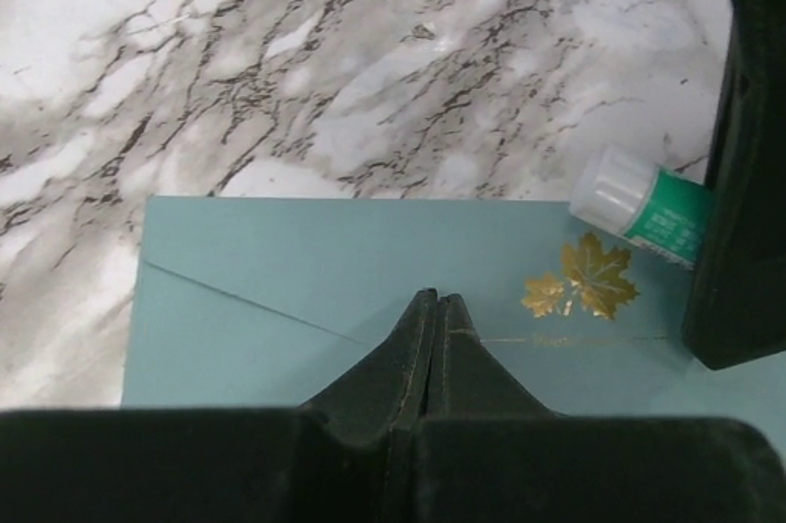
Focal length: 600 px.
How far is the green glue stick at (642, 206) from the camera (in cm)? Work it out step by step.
True size ≈ 1.7 cm
Edge pixels: (627, 239), (660, 169)
Size in the image = √((660 - 627)² + (239 - 169)²) = 77 px
Distance = focal length · true size / size in the image = 600 · 1.7 / 77 = 13.2 cm
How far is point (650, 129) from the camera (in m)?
0.180
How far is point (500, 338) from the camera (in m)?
0.154
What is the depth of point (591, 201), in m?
0.133
